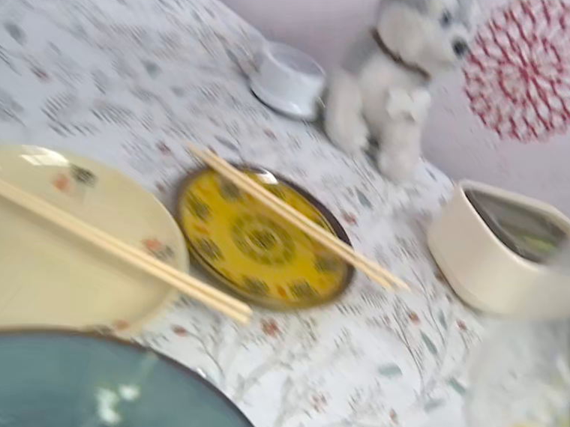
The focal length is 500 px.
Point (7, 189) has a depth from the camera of 31 centimetres.
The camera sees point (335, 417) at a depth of 30 centimetres.
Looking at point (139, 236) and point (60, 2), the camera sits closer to point (139, 236).
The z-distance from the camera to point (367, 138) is 58 centimetres.
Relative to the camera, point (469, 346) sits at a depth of 41 centimetres.
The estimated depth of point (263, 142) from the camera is 50 centimetres.
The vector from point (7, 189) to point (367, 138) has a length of 38 centimetres.
